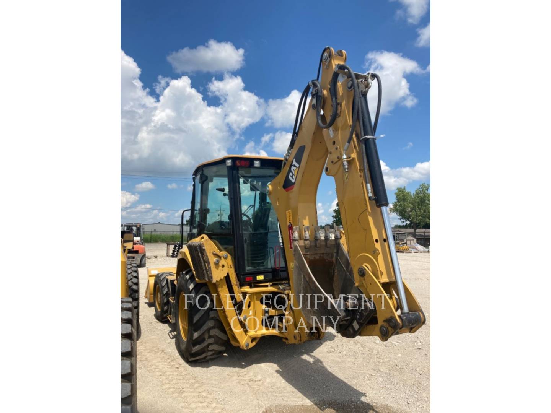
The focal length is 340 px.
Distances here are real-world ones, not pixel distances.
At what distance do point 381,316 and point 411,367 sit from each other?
7.03 ft

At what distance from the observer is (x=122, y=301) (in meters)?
3.86

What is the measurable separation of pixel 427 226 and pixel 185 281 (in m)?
38.1

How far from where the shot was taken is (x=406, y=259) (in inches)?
707

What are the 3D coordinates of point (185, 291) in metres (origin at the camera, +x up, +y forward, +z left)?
(-1.20, 4.85, 1.27)

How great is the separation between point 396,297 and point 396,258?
34 centimetres

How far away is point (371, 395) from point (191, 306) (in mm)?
2441

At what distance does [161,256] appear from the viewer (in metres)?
22.3

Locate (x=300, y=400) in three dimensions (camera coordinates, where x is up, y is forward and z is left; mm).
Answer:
(-2039, 3621, -264)

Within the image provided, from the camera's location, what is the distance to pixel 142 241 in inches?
815

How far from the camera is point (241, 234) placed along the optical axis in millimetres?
4598

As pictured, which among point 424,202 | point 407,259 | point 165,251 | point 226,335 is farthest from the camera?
point 424,202

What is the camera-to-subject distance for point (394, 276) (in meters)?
2.90

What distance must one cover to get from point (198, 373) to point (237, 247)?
5.38ft

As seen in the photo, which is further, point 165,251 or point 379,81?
point 165,251

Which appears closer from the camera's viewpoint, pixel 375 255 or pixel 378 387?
pixel 375 255

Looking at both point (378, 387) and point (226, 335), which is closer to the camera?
point (378, 387)

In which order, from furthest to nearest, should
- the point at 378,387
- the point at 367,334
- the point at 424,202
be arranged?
the point at 424,202
the point at 378,387
the point at 367,334

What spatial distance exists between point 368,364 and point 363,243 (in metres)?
2.24

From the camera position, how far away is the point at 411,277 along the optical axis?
11.4m

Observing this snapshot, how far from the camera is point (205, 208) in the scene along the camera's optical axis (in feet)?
17.6

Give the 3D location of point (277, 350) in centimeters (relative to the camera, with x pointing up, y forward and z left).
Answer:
(-205, 488, -3)

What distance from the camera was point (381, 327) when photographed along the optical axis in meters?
2.78
